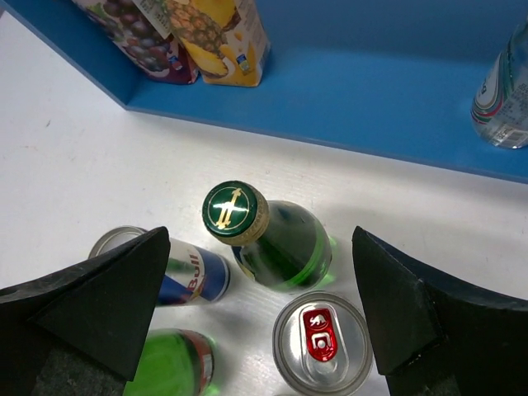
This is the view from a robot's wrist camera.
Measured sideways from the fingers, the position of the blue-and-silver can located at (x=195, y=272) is 2.1 inches to the left.
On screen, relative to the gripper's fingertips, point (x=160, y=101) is higher.
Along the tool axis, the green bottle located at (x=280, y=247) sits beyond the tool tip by 0.5 inches.
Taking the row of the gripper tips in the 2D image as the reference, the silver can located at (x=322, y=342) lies below it.
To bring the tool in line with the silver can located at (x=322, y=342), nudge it right.
